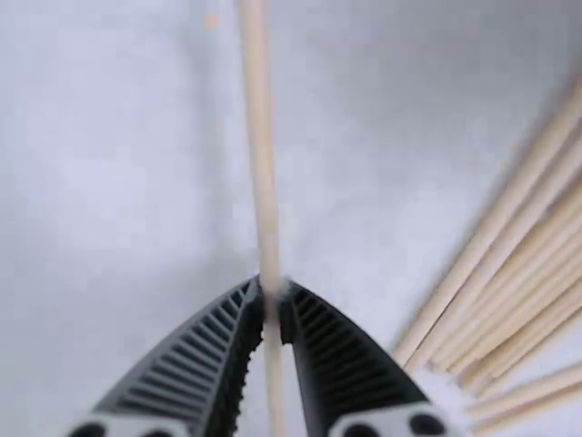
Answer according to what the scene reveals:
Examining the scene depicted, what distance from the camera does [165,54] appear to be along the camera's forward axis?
4.15 inches

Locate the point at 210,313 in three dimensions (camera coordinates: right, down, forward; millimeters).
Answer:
(-21, 24, 105)

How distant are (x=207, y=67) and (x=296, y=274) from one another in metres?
0.071

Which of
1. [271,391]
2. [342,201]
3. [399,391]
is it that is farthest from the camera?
[271,391]

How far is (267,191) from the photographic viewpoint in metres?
0.125

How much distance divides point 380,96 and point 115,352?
12.7cm

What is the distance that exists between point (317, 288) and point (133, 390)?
0.074m

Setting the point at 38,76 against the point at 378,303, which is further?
the point at 378,303

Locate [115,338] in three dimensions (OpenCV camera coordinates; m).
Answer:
(-0.063, 0.043, 0.148)

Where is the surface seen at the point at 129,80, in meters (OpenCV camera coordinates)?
(-0.042, -0.036, 0.108)

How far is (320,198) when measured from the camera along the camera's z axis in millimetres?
128

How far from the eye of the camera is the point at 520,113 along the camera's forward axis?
12.0 cm

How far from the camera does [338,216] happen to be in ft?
0.431

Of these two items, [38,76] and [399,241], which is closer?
[38,76]

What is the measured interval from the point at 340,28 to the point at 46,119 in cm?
8.2

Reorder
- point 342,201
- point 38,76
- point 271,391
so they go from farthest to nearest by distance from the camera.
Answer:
point 271,391 > point 342,201 > point 38,76

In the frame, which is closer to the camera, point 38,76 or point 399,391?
point 399,391

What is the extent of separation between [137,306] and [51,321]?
31 millimetres

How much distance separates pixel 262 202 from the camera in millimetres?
127

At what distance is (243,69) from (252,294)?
2.39 inches

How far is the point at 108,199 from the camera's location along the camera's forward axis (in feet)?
0.405

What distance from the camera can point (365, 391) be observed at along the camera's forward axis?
0.084m

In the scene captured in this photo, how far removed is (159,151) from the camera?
0.117m
